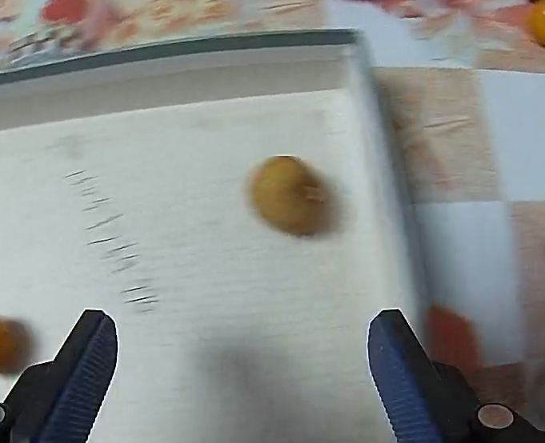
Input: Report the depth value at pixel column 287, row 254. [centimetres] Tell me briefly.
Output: Somewhere near 17.5 centimetres.
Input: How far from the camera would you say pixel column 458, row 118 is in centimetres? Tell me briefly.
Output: Its depth is about 19.6 centimetres.
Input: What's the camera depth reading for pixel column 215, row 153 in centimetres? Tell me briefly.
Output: It's about 18.7 centimetres away.
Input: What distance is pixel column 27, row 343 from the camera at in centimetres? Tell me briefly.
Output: Looks like 16.2 centimetres.
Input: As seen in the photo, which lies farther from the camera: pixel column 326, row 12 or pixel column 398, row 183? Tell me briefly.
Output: It's pixel column 326, row 12.
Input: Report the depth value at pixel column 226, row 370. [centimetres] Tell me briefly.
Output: Estimated at 16.2 centimetres.
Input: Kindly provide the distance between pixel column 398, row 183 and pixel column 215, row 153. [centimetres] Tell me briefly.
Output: Best guess: 7.1 centimetres.
